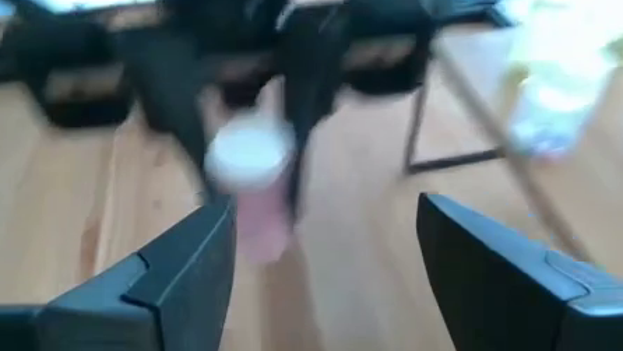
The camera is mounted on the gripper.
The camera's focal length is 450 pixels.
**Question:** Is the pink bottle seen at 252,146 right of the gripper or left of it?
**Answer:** For the pink bottle seen at 252,146, it's left.

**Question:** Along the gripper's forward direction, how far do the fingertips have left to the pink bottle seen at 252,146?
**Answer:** 4.5 cm or so.

